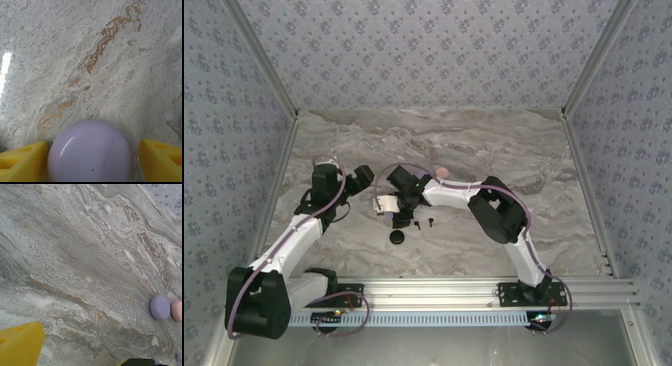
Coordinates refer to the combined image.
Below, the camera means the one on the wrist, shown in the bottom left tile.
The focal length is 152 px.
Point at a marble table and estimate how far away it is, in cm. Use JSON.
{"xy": [63, 238], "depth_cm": 24.3}
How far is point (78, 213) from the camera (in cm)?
27.5
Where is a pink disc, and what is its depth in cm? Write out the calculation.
Position in the image: (180, 311)
Opposite edges: (179, 301), (179, 322)
Size in the image = 322 − 301 = 21 px
True size ≈ 4.7 cm
Depth = focal length × true size ÷ size in the image = 152 × 4.7 ÷ 21 = 34.0 cm
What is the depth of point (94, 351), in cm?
21.9
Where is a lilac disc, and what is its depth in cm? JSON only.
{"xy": [159, 307], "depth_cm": 30.1}
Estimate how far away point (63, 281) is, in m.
0.222
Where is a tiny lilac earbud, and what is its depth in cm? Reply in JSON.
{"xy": [180, 359], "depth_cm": 31.2}
